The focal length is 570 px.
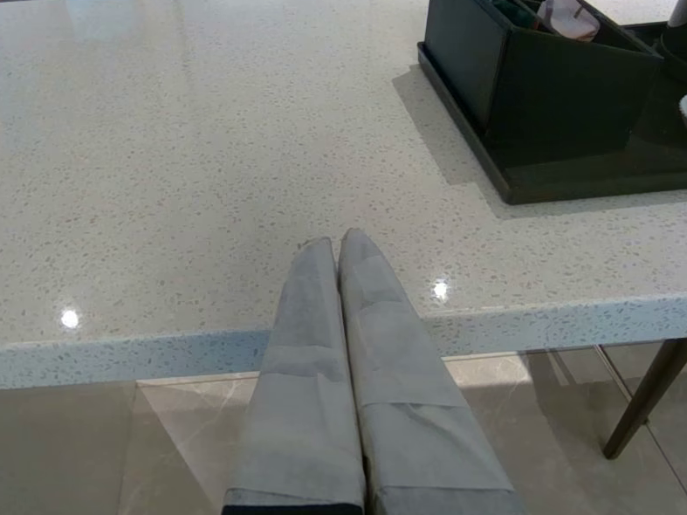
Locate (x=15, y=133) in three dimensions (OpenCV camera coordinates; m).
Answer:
(-0.220, -0.084, 0.361)

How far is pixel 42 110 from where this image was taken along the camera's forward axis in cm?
38.4

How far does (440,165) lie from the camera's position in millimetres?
336

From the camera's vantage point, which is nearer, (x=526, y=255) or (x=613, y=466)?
(x=526, y=255)

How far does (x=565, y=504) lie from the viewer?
108.3 cm

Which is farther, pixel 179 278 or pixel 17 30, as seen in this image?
pixel 17 30

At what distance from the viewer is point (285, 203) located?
30.7cm

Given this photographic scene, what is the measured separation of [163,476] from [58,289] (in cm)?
94.6

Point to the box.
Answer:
(544, 87)

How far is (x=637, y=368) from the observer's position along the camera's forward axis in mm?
1297

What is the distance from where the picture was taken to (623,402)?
1.24 metres

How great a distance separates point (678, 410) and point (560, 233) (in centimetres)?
116.6

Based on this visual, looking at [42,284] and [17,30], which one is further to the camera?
[17,30]

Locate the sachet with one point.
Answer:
(564,17)

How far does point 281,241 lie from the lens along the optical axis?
0.28 m

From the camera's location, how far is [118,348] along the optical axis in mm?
232

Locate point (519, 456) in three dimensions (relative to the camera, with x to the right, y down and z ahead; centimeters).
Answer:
(34.7, 39.6, 114.6)

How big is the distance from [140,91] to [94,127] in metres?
0.06

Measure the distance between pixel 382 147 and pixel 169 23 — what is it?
11.08 inches
